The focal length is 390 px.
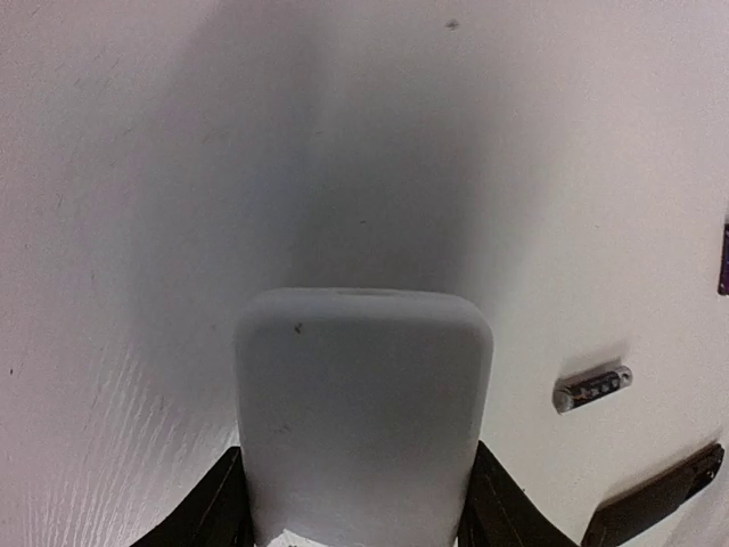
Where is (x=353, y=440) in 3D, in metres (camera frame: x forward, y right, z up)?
(0.074, 0.000, -0.035)

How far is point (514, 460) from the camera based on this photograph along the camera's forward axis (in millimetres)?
141

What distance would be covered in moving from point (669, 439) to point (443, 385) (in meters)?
0.21

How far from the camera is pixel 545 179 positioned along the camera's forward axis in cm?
12.7

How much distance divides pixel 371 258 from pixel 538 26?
113 millimetres

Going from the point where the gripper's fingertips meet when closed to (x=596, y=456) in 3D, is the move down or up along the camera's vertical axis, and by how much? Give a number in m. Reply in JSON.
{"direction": "down", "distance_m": 0.042}

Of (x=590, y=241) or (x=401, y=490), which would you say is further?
(x=590, y=241)

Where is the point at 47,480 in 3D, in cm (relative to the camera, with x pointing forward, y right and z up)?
(10.7, -12.5, -8.7)

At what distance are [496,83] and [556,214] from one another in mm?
52

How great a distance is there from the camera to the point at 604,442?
5.98 inches

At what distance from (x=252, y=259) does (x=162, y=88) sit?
0.201ft

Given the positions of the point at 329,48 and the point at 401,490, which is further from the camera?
the point at 329,48

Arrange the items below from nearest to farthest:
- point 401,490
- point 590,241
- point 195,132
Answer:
point 401,490, point 195,132, point 590,241

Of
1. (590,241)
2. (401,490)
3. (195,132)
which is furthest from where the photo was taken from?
(590,241)

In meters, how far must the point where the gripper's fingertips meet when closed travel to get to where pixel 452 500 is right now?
0.03

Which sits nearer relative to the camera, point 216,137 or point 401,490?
point 401,490

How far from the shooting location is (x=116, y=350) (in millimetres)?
108

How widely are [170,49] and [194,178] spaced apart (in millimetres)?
44

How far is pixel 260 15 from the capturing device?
10.3 cm

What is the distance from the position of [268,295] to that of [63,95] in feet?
0.32

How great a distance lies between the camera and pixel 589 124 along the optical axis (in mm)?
129

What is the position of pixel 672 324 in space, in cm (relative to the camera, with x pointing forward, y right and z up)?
(15.2, 16.4, -3.0)

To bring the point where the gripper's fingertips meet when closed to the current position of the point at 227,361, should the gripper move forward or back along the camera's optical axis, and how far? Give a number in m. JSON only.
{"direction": "forward", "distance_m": 0.022}

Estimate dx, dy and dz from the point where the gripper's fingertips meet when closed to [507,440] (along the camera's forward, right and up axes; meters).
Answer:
(0.045, 0.062, -0.018)

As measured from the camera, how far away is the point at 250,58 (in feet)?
0.34

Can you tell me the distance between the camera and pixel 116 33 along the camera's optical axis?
0.311 ft

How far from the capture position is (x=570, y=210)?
0.13m
